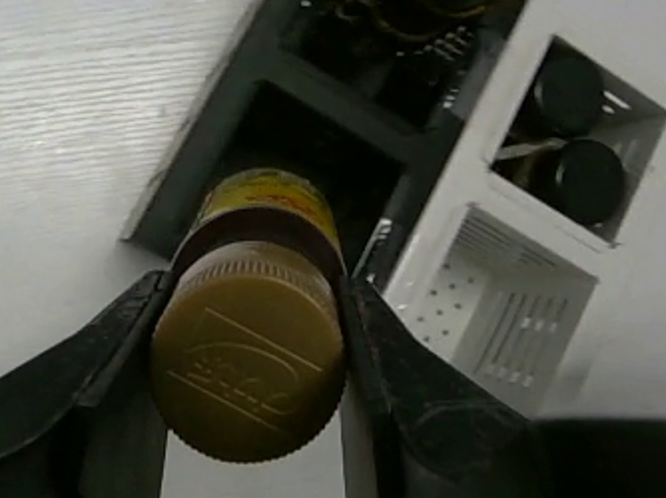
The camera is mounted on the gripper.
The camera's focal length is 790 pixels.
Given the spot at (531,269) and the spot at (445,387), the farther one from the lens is the spot at (531,269).
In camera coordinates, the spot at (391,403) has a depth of nine centimetres.
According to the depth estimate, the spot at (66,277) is forty-three centimetres from the camera.
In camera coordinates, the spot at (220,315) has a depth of eleven centimetres.
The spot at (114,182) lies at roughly forty-four centimetres from the camera.
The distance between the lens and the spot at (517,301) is forty-four centimetres.
